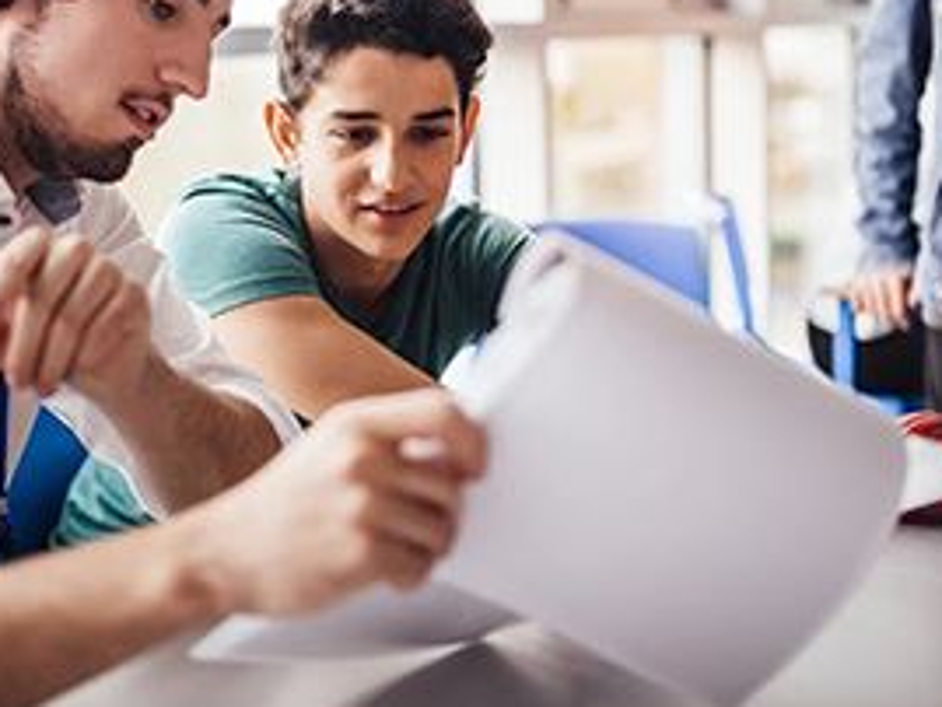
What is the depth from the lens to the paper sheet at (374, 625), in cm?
106.0
